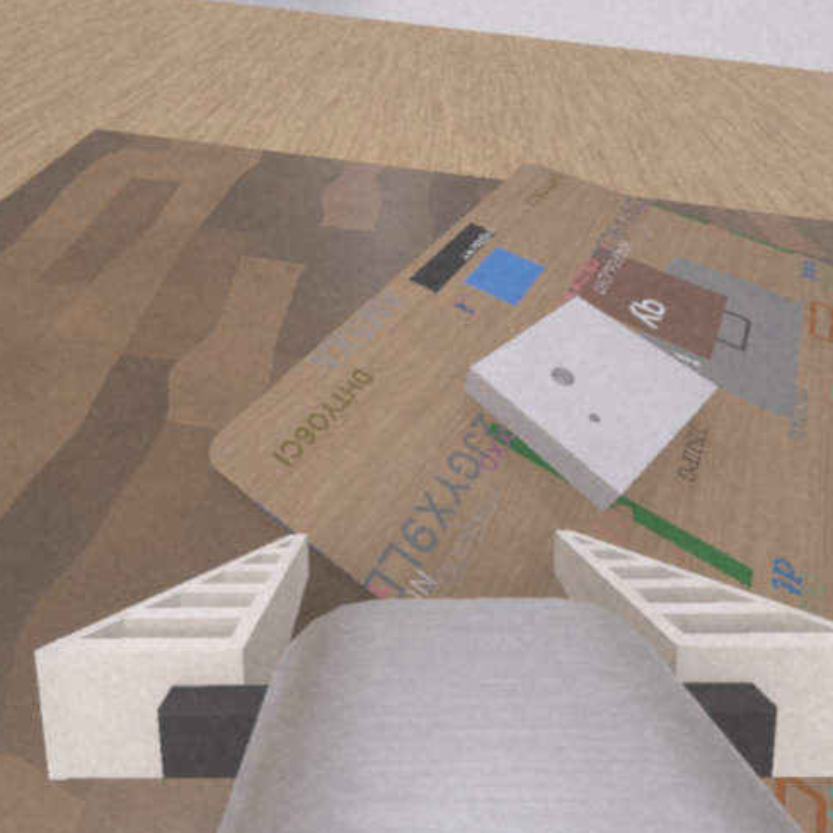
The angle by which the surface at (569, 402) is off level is 0 deg.
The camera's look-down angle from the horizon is 55 deg.
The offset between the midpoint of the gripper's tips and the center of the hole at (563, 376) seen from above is 5 inches.
